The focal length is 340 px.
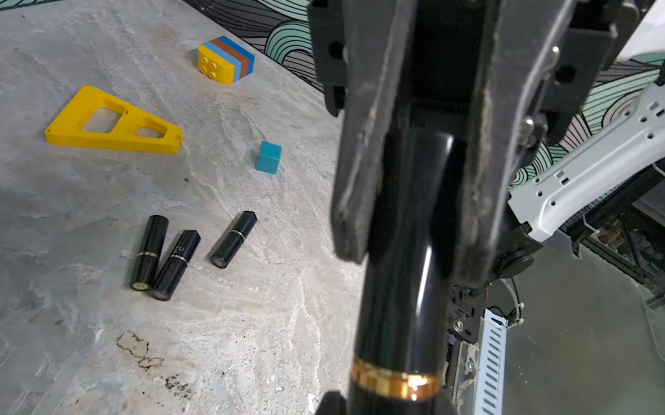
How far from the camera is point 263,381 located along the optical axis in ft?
1.158

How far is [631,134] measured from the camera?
301 mm

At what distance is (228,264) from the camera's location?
16.62 inches

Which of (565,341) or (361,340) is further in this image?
(565,341)

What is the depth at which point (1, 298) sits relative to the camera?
0.340 meters

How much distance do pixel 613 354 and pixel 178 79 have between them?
0.864 meters

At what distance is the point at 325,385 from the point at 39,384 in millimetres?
237

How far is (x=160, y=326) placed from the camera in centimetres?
35.9

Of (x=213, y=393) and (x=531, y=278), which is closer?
(x=213, y=393)

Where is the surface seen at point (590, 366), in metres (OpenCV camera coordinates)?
(0.426, 0.247, 0.494)

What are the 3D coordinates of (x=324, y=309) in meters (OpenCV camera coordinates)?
(-0.007, 0.119, 0.419)

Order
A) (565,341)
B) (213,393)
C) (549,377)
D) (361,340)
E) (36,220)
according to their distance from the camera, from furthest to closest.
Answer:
(565,341)
(549,377)
(36,220)
(213,393)
(361,340)

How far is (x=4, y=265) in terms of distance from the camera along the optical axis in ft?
1.173

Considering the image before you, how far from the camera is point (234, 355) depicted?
36.1 centimetres

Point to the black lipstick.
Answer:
[399,273]

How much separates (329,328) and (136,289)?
203 mm

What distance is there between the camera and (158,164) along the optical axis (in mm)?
480

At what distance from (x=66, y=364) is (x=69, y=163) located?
22.3 cm
